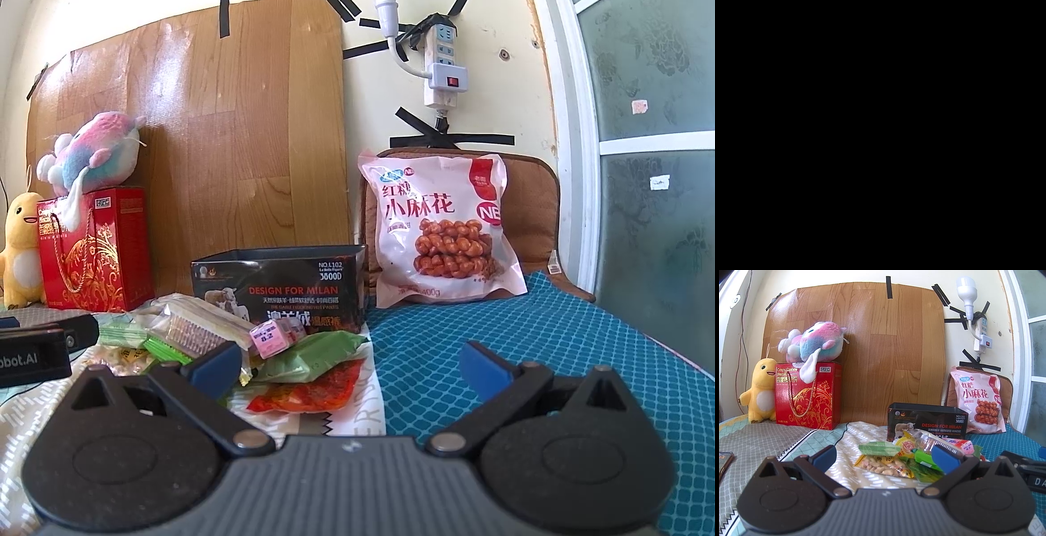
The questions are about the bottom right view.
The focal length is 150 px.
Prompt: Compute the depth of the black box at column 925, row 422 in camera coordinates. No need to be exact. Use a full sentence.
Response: From where the picture was taken, the black box at column 925, row 422 is about 35 cm away.

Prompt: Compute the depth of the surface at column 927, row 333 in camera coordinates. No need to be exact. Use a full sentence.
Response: From where the picture was taken, the surface at column 927, row 333 is about 47 cm away.

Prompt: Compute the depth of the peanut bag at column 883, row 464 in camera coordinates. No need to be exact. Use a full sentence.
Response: From where the picture was taken, the peanut bag at column 883, row 464 is about 23 cm away.

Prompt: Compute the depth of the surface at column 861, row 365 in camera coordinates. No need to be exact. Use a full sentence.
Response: From where the picture was taken, the surface at column 861, row 365 is about 50 cm away.

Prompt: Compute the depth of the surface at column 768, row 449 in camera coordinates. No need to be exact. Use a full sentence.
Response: From where the picture was taken, the surface at column 768, row 449 is about 24 cm away.

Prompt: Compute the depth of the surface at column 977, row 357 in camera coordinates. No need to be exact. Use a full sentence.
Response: From where the picture was taken, the surface at column 977, row 357 is about 50 cm away.

